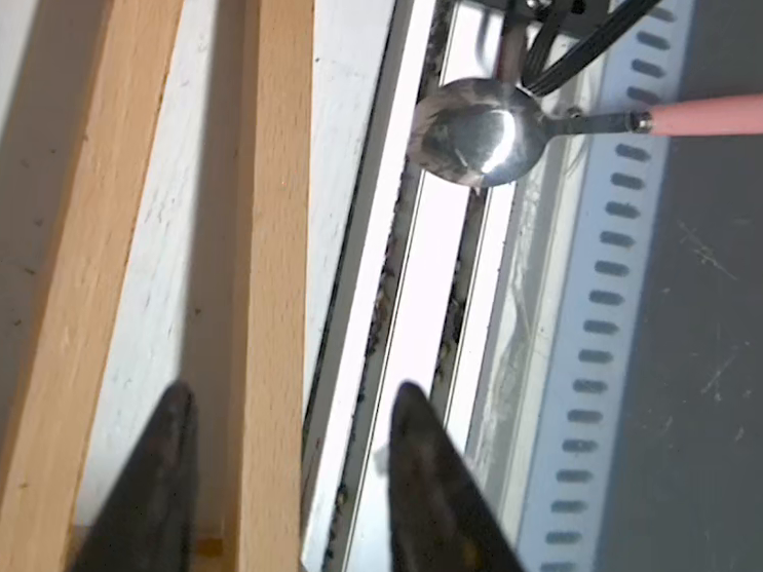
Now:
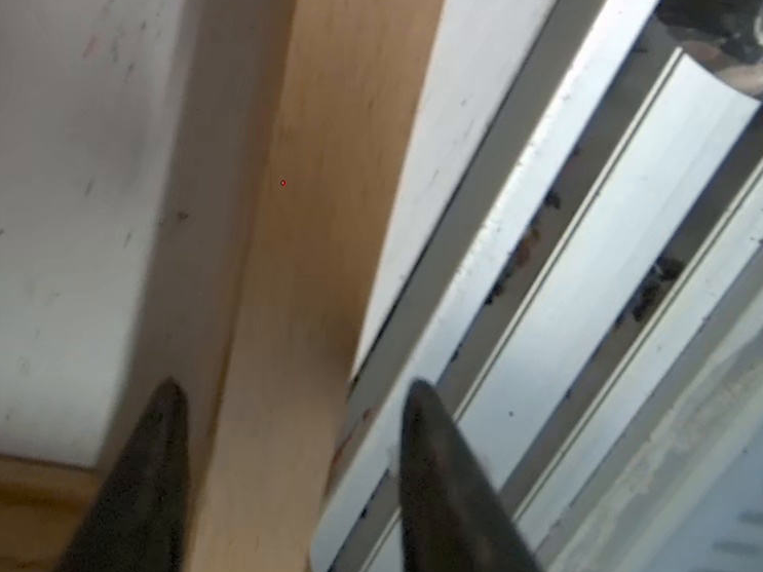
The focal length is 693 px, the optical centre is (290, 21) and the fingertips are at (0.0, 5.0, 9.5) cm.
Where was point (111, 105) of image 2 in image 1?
[159, 248]
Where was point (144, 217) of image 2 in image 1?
[176, 316]
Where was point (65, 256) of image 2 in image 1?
[134, 352]
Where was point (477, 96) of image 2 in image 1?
[336, 213]
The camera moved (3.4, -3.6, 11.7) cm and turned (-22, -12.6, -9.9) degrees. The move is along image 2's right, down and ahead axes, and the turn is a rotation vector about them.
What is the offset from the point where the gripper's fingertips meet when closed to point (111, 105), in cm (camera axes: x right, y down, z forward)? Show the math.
Same point in image 1: (159, 248)
Lens distortion: small
With the camera's turn undone = (159, 248) rotated by (22, 12.6, 9.9) degrees = (304, -38)
Disparity in x = 304 - 111 = 193 px
Pixels from centre = 304 - 290 = 14 px
Depth = (focal length × move right - pixels from centre × move ahead) / disparity = (693 × 3.4 - 14 × 11.7) / 193 = (2356.2 - 163.8) / 193 = 2192.4 / 193 = 11.4 cm
Right of the camera = (x - centre x) × depth / focal length = (111 - 290) × 11.4 / 693 = -2.9 cm
Down from the camera = (y - centre y) × depth / focal length = (105 - 21) × 11.4 / 693 = 1.4 cm
Offset = (right, down, depth) - fingertips = (-2.9, 1.4, 11.4) - (0.0, 5.0, 9.5) = (-2.9, -3.6, 1.9) cm
Between the fingers? no
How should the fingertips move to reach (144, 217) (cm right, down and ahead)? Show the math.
Same point in image 1: (176, 316)
Lens distortion: small
With the camera's turn undone = (176, 316) rotated by (22, 12.6, 9.9) degrees = (311, 23)
Disparity in y = 23 - 217 = -194 px
Pixels from centre = 23 - 21 = 2 px
Depth = (focal length × move down - pixels from centre × move ahead) / disparity = (693 × (-3.6) - 2 × 11.7) / (-194) = (-2494.8 - 23.4) / (-194) = -2518.2 / (-194) = 13.0 cm
Right of the camera ≈ -2.7 cm
Down from the camera ≈ 3.4 cm
Offset = (right, down, depth) - fingertips = (-2.7, 3.4, 13.0) - (0.0, 5.0, 9.5) = (-2.7, -1.6, 3.5) cm
Between the fingers? no
